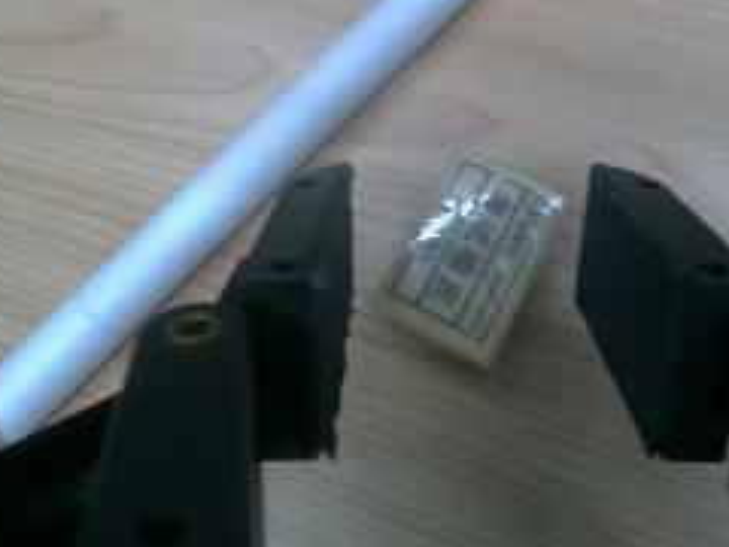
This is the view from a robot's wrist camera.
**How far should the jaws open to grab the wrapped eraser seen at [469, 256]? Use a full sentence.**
A gripper closing on the wrapped eraser seen at [469, 256] needs an opening of about 21 mm.

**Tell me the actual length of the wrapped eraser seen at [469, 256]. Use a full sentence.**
In the real world, the longest dimension of the wrapped eraser seen at [469, 256] is about 32 mm.

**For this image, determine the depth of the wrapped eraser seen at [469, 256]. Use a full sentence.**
The wrapped eraser seen at [469, 256] lies at roughly 111 mm from the camera.

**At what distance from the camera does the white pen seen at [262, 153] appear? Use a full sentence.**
Measured from the camera, the white pen seen at [262, 153] is 125 mm away.

